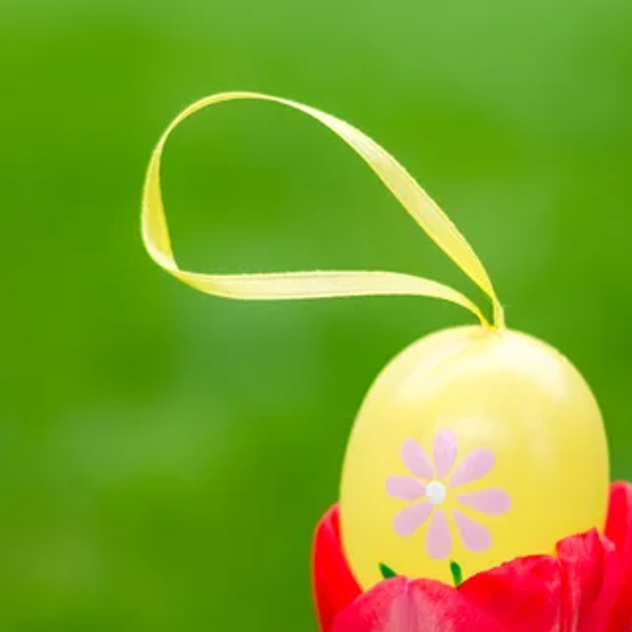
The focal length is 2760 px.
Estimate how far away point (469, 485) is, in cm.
43.8
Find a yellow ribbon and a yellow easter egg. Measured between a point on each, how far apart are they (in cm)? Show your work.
Yellow ribbon: at (323, 276), depth ≈ 44.0 cm
Yellow easter egg: at (471, 457), depth ≈ 43.8 cm
Offset in the image plane ≈ 3.7 cm
Depth offset = 44.0 − 43.8 = 0.2 cm
Total distance = √(offset in the image plane² + depth offset²) = √(3.7² + 0.2²) = 3.7 cm
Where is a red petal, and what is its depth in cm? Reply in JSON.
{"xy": [613, 611], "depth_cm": 44.4}
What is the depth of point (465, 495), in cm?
43.9
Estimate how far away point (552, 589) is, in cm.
42.9
